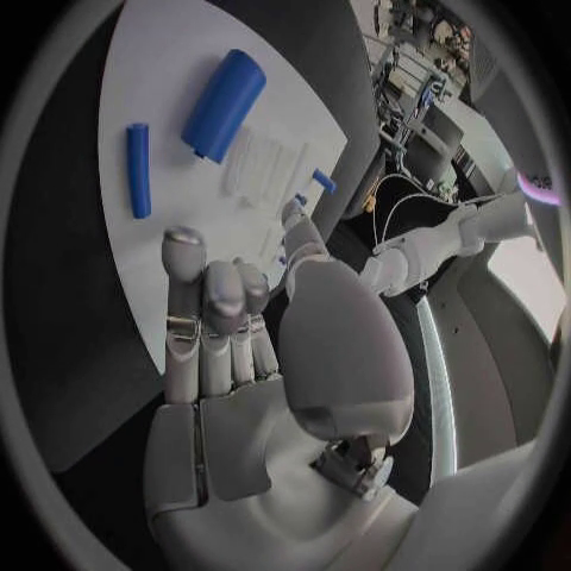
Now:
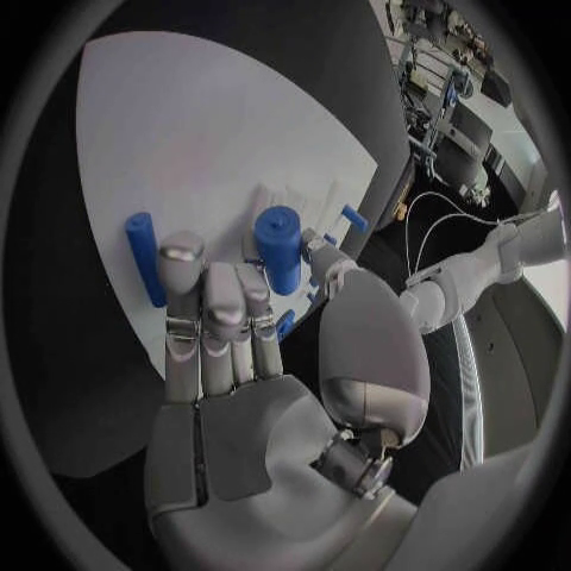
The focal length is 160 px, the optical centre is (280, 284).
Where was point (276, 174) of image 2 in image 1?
[257, 118]
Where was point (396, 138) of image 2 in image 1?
[367, 120]
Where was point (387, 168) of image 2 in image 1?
[357, 147]
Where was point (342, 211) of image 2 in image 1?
[313, 173]
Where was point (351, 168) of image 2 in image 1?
[323, 134]
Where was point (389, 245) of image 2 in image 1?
[359, 237]
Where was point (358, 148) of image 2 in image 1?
[330, 117]
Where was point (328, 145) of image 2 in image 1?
[303, 106]
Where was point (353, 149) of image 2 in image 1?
[325, 117]
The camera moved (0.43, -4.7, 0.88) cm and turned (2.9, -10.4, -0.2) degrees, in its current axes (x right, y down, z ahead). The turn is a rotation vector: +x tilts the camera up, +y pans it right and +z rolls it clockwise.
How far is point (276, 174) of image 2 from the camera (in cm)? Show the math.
Same point in image 1: (257, 118)
Lens distortion: too large to triangulate
Estimated depth ≈ 11.8 cm
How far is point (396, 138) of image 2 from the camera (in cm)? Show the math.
Same point in image 1: (367, 120)
Lens distortion: too large to triangulate
Estimated depth ≈ 24.4 cm
